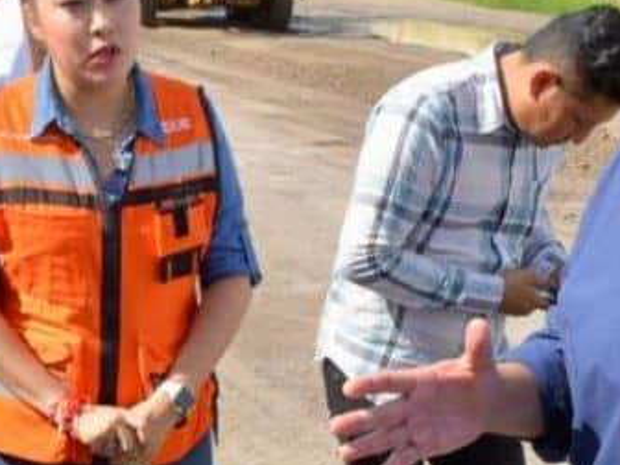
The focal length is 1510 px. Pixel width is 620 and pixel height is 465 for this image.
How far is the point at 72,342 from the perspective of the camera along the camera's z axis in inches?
118

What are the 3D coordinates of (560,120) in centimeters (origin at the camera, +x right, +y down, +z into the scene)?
(56, -25, 354)

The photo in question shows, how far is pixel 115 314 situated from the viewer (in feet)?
9.95

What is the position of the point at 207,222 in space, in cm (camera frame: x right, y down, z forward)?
(-22, -2, 321)

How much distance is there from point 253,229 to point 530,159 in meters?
5.83

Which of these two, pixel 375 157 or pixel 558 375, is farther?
pixel 375 157

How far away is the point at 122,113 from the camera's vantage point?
10.4ft

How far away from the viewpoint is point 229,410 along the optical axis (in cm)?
636

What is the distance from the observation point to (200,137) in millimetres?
3213

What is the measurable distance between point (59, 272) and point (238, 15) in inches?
829

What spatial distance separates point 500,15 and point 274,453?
21.6m

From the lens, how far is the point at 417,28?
2424cm

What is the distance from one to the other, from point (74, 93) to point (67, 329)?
0.49m

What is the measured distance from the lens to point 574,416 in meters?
2.34

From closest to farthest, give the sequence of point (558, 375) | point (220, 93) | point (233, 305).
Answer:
point (558, 375), point (233, 305), point (220, 93)

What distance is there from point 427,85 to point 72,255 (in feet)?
3.36

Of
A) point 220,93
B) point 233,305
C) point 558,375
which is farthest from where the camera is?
point 220,93

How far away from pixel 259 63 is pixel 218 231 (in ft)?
50.6

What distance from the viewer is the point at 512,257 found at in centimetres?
375

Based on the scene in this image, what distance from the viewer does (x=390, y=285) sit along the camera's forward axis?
11.7 feet

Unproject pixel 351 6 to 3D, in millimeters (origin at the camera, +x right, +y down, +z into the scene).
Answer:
(728, -4206, 28688)

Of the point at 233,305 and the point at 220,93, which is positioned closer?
the point at 233,305
